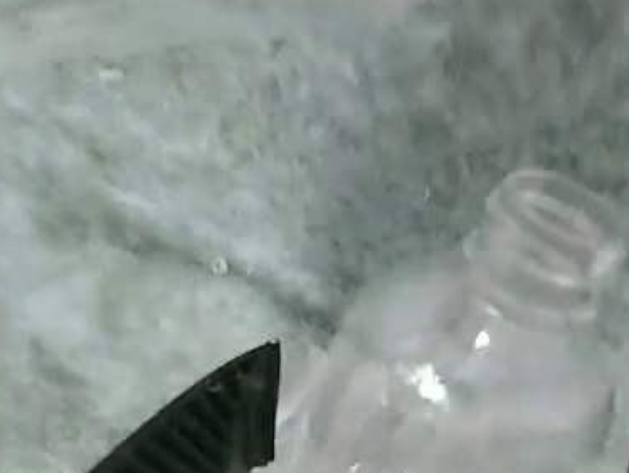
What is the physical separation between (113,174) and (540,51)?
69 mm

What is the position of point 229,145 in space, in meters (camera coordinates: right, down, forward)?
(-0.013, -0.014, 0.120)

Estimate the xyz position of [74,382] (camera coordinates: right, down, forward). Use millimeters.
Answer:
(-46, 28, 149)

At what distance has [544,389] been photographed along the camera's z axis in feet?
0.461

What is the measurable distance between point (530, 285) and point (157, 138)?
0.067 meters

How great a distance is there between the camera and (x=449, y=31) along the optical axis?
0.109 metres

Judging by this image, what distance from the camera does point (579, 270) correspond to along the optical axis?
0.128 m

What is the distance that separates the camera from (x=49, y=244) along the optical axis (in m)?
0.132

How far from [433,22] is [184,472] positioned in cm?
7.1

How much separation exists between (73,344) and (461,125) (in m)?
0.082

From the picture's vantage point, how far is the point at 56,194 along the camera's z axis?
127 millimetres

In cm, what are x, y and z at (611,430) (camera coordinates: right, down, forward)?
(5.9, 3.9, 14.8)

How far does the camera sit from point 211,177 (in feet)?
0.406

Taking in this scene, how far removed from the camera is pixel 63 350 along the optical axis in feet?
0.474

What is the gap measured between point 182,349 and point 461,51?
0.074 metres

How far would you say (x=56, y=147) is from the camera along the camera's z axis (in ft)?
0.401

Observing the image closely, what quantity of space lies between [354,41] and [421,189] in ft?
0.087

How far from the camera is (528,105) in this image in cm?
11.4
